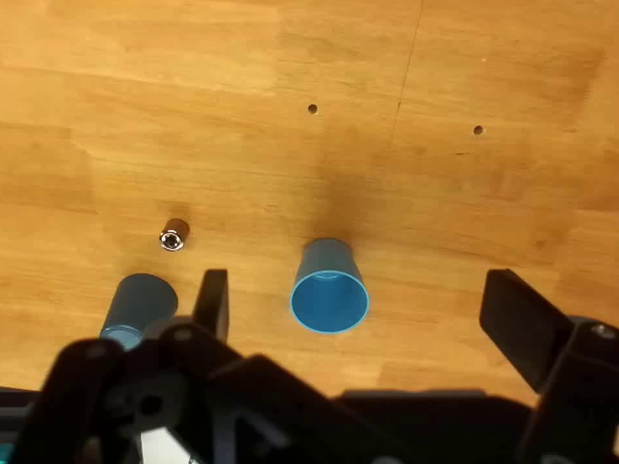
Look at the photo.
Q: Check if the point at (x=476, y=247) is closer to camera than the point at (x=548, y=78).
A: nope
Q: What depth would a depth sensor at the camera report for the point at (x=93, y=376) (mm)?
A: 93 millimeters
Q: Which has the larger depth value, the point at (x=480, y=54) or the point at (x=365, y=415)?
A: the point at (x=480, y=54)
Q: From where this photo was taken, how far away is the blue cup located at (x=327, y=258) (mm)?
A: 472 millimeters
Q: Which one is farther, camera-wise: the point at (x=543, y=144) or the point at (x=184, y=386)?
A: the point at (x=543, y=144)
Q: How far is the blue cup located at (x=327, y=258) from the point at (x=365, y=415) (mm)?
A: 385 millimeters
